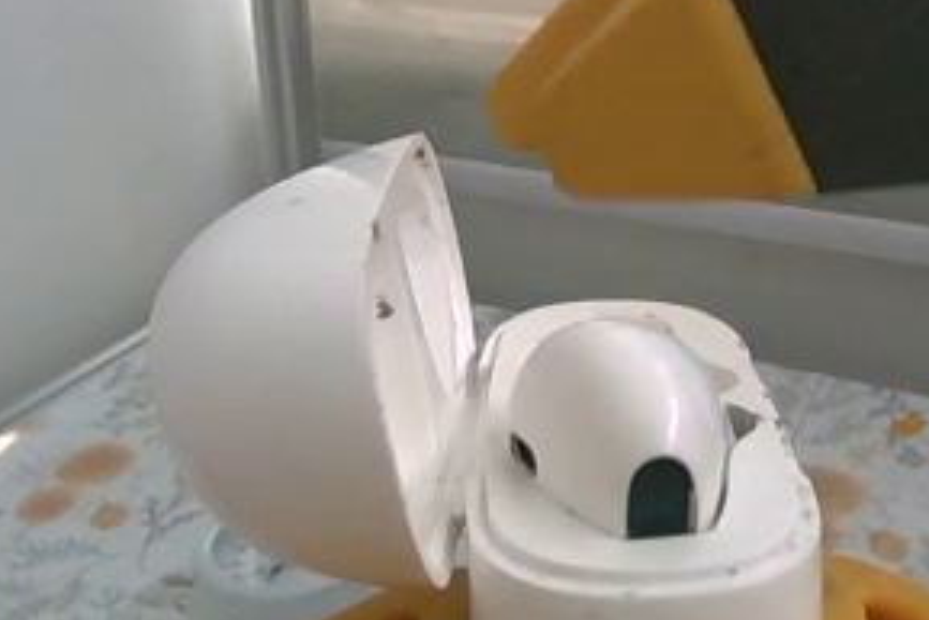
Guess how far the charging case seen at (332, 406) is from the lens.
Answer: 67 millimeters
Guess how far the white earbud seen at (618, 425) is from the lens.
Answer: 68 millimeters
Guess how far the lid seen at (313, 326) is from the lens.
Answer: 68 millimeters
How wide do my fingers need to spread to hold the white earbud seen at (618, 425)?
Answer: 12 millimeters
